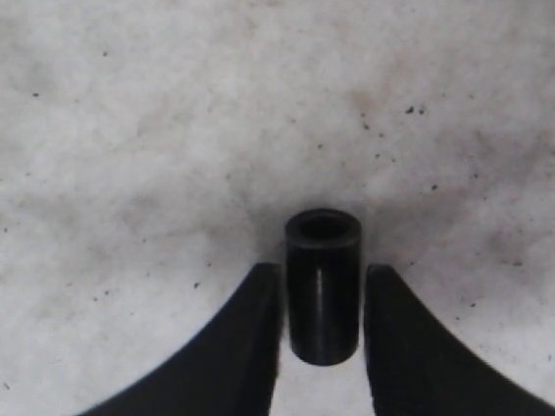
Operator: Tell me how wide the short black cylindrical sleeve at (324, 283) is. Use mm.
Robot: 17 millimeters
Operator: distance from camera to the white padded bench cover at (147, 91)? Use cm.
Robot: 10.5 centimeters
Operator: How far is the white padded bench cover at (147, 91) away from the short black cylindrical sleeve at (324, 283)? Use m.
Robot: 0.057 meters
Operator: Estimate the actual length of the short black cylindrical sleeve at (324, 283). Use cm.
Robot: 3.6 centimeters
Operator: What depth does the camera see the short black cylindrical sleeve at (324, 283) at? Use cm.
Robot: 10.6 centimeters
